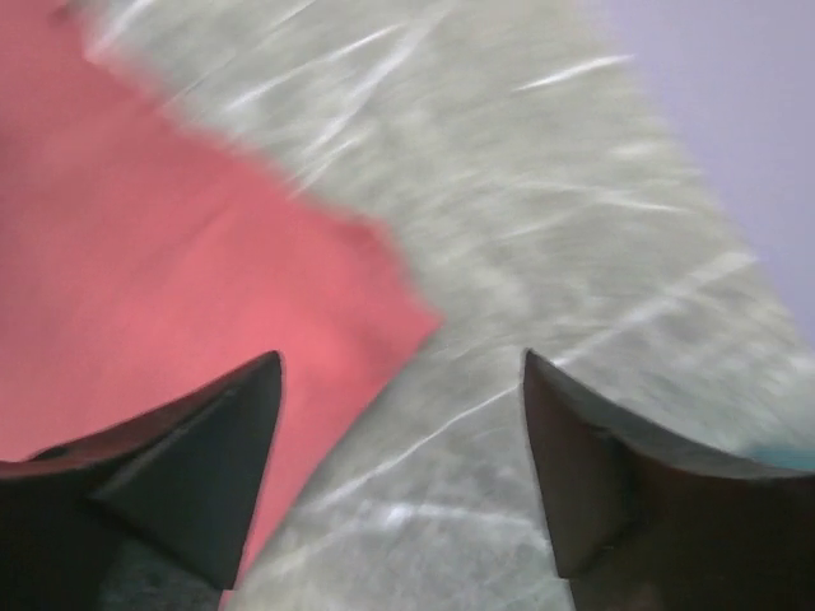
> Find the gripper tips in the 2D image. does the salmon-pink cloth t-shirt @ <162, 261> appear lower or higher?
higher
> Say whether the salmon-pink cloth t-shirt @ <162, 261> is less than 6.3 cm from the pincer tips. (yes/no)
no
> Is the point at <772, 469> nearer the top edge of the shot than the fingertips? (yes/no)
no
